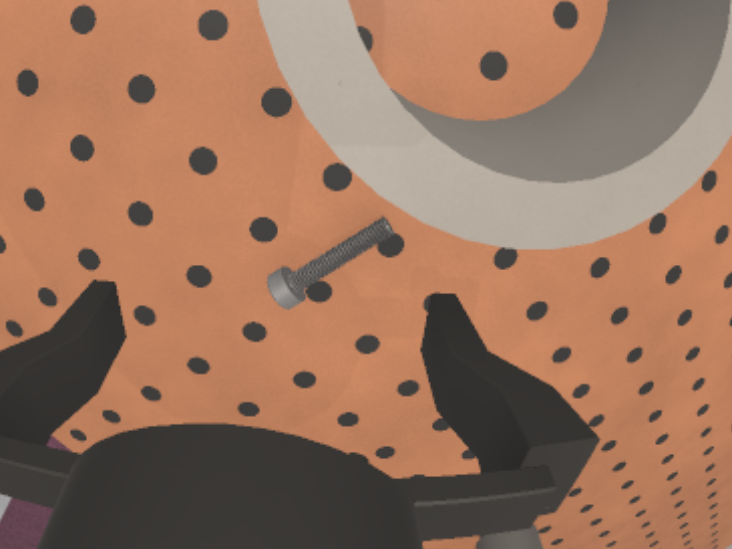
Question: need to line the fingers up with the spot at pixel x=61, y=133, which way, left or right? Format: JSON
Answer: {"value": "left"}

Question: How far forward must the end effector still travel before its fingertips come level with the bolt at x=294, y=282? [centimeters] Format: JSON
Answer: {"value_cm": 1.2}

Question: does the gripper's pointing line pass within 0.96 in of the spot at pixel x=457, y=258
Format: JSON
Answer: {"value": false}

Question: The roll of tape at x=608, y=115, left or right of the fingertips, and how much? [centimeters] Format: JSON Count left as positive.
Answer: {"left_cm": -7.7}

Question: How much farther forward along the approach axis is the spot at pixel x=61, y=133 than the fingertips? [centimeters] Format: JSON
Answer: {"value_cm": 2.0}

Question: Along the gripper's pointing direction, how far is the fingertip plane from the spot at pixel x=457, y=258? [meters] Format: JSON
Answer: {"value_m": 0.020}

